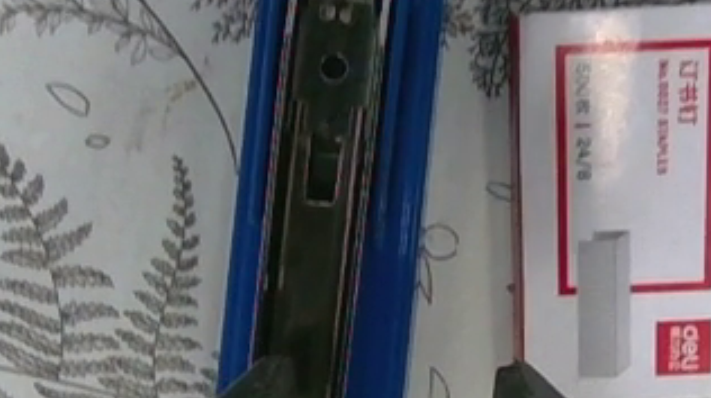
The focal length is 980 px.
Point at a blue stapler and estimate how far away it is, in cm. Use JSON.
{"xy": [345, 52], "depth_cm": 15.0}
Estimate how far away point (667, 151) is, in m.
0.163
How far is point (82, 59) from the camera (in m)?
0.176
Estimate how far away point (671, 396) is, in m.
0.172
